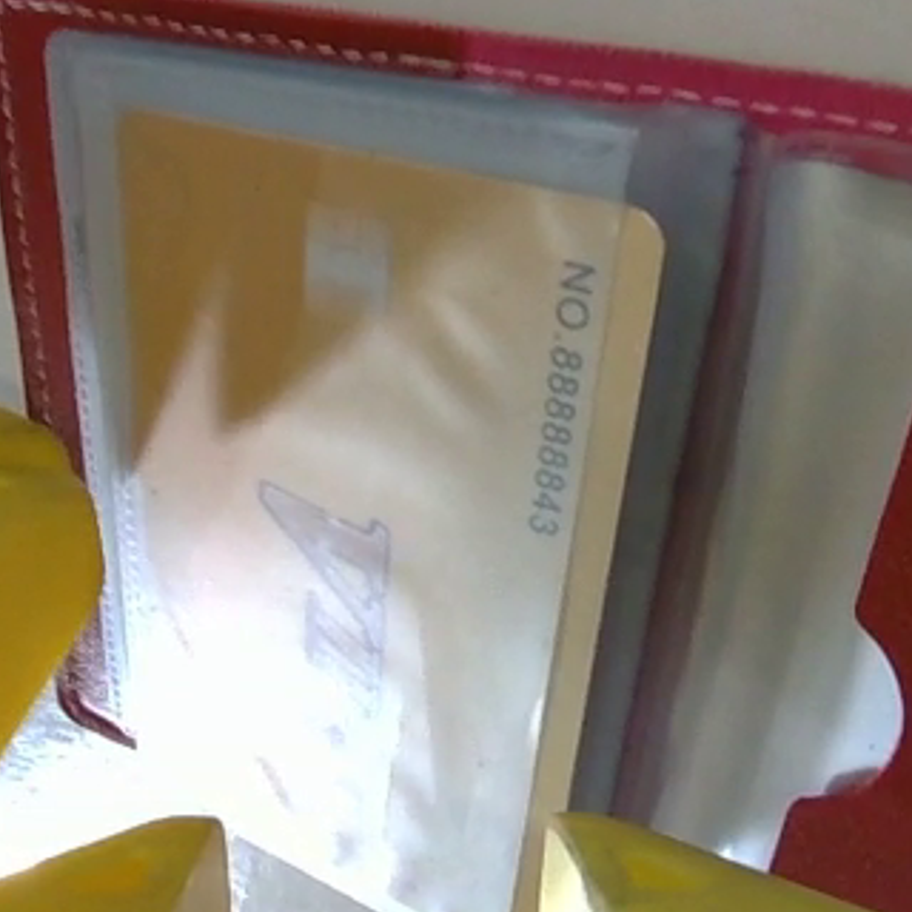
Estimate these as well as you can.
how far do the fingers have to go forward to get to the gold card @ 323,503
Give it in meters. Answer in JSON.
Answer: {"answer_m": 0.031}
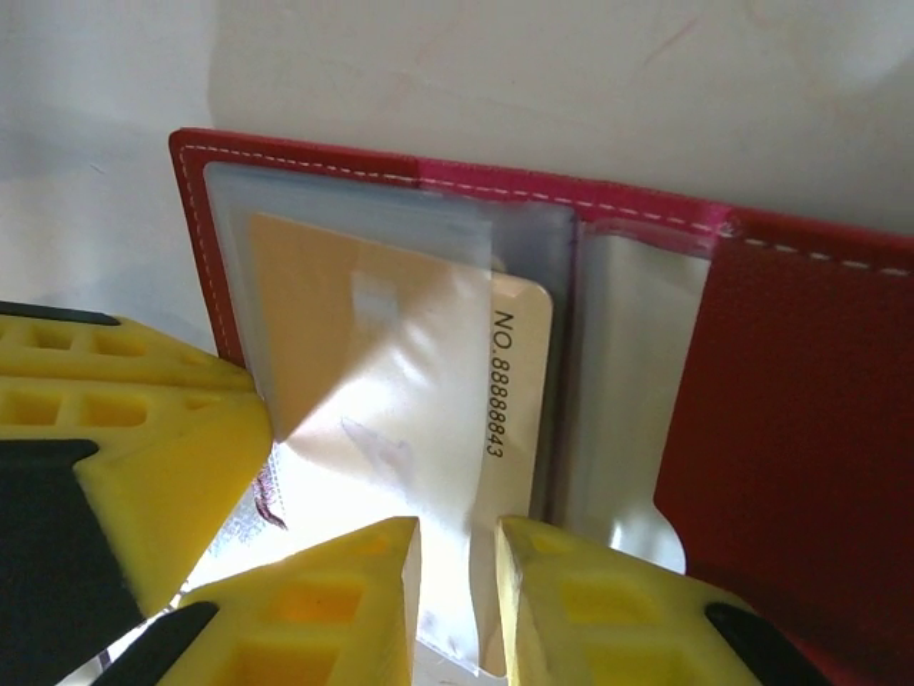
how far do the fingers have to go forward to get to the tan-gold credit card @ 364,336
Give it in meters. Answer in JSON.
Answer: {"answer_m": 0.013}
